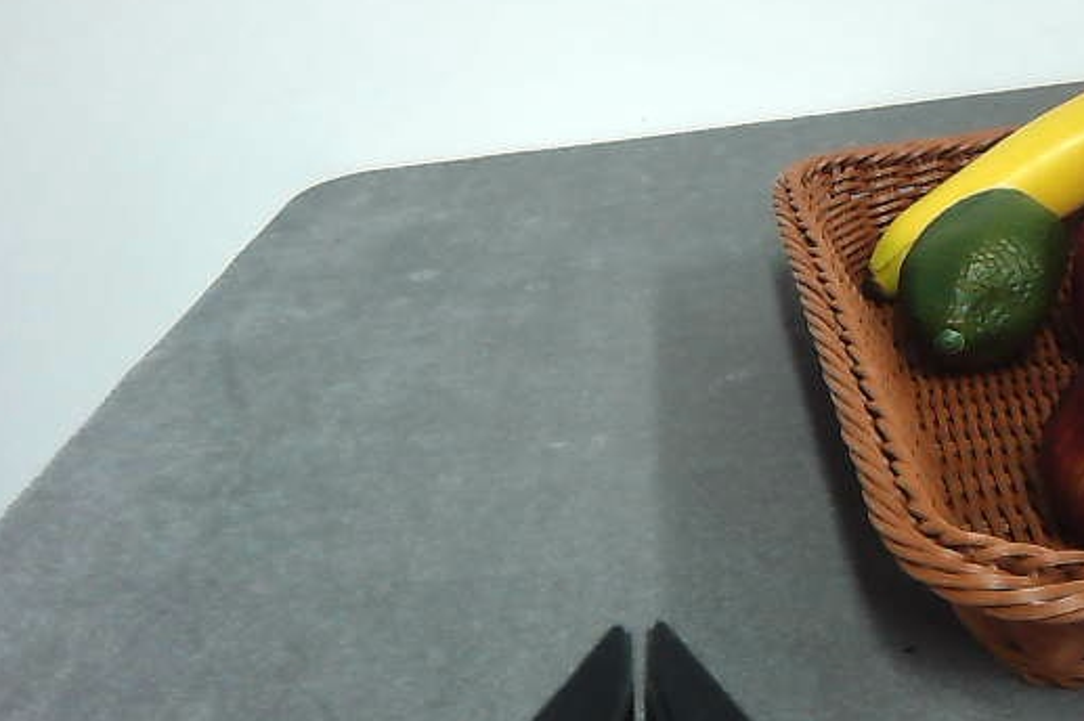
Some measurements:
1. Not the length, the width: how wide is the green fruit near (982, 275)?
5.3 cm wide.
